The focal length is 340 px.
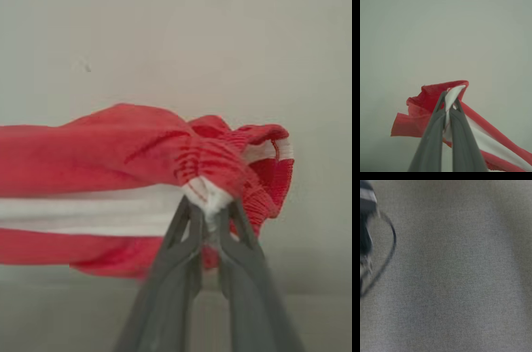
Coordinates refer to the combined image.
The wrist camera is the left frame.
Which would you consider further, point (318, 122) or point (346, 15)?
point (318, 122)

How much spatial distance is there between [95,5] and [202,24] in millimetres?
114

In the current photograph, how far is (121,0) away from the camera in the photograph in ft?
1.079

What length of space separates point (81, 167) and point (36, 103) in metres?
0.372

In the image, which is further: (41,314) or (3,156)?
(41,314)

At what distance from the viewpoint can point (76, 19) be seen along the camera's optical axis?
0.360m

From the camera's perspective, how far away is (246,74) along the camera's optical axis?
1.066ft

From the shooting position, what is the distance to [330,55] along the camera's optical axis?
0.284m

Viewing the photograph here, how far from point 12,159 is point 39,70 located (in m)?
0.327

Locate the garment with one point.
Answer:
[58, 157]

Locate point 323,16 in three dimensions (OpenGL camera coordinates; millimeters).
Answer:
(126, 138, -268)

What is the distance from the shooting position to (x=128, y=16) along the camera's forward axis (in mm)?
335

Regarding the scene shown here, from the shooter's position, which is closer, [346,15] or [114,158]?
[114,158]

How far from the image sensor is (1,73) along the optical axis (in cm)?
44.8

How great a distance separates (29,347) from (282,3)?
443 millimetres

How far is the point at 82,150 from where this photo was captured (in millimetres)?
125

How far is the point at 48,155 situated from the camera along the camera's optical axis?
0.130 m

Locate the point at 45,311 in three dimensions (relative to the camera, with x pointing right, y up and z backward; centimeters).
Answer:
(-16.0, -16.8, -44.0)
